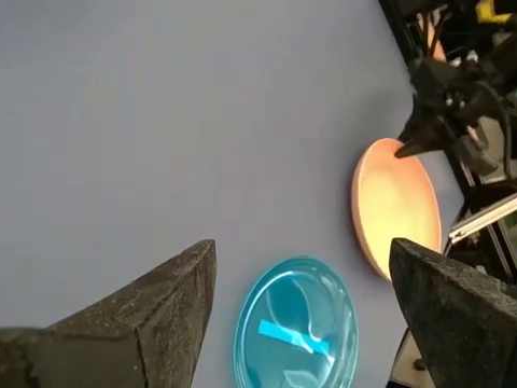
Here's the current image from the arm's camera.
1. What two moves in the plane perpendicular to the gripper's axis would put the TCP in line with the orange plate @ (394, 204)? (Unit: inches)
right 6.0 in; down 4.7 in
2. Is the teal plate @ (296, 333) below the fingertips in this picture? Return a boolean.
true
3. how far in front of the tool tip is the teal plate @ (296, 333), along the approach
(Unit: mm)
175 mm
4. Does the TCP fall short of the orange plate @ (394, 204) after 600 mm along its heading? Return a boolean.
false
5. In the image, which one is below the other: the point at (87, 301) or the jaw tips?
the point at (87, 301)
